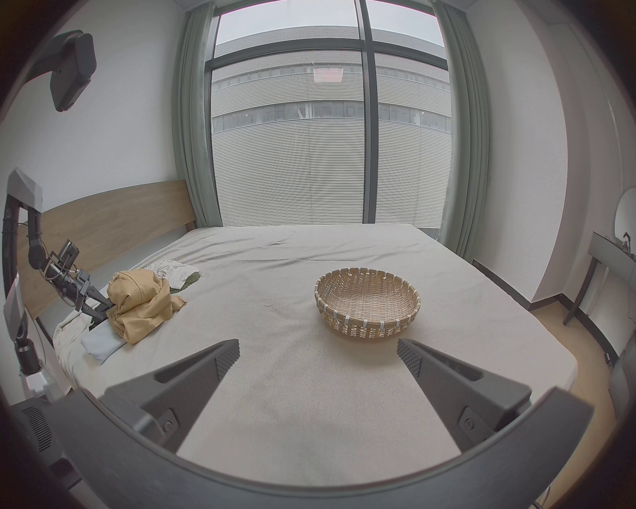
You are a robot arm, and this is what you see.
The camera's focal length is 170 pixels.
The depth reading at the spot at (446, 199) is 123 cm.
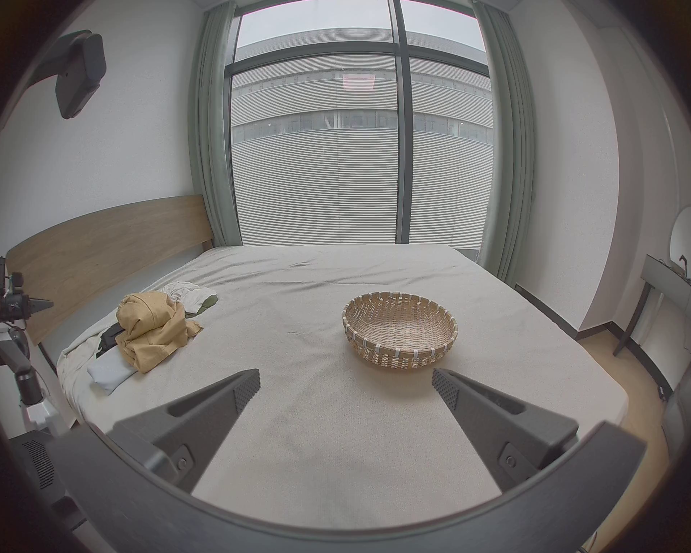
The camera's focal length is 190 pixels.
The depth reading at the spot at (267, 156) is 128 cm.
